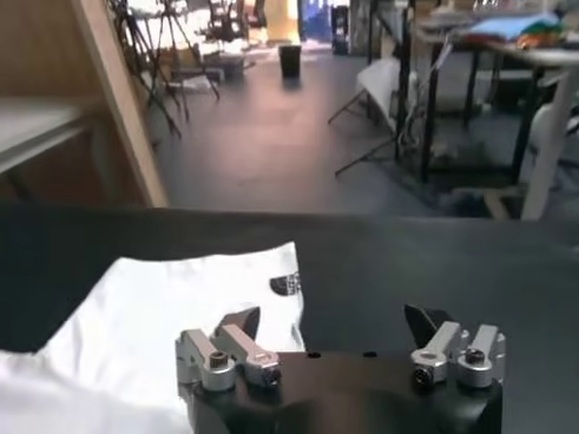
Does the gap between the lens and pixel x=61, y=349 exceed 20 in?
no
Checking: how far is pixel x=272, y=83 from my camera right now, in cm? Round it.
456 cm
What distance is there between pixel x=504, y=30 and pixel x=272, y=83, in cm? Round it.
345 cm
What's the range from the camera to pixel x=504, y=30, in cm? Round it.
137 cm
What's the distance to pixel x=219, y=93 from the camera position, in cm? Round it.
431 cm
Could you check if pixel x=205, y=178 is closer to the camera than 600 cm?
yes
